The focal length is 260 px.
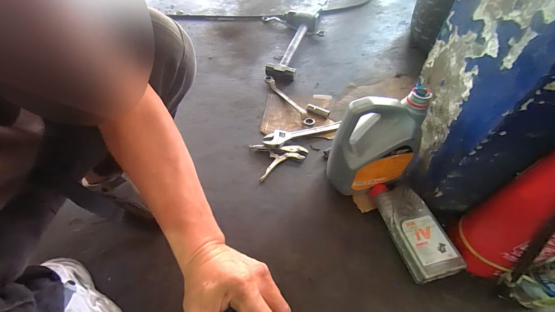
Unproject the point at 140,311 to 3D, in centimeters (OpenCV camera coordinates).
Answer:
(-28.8, 32.8, 53.7)

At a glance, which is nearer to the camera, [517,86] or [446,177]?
[517,86]

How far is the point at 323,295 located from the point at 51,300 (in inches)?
19.19

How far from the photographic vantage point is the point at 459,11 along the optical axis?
20.27 inches

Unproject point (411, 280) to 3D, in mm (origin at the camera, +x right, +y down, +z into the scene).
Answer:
(293, 272, 556)

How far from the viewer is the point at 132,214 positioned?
66.4 cm

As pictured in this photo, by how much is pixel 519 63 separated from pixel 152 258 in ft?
2.60

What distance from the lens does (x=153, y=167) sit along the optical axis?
1.004 feet

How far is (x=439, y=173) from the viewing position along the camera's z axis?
0.55m

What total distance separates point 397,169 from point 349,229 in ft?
0.62

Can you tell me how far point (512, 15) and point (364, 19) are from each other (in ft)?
3.36

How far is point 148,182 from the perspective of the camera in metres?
0.31

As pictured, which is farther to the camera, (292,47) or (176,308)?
(292,47)

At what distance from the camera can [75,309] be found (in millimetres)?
470

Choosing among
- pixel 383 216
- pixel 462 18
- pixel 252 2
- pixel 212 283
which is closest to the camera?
pixel 212 283

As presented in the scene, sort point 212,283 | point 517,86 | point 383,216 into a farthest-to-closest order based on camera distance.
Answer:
1. point 383,216
2. point 517,86
3. point 212,283

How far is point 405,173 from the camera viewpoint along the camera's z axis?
0.73 metres

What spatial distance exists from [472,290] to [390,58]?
0.89 metres

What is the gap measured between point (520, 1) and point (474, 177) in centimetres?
30.7

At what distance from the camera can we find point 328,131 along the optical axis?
2.685 feet

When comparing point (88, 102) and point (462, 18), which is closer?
point (88, 102)

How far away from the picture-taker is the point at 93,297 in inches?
20.48

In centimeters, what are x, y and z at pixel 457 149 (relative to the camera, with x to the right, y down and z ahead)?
(35.3, -1.2, 50.1)
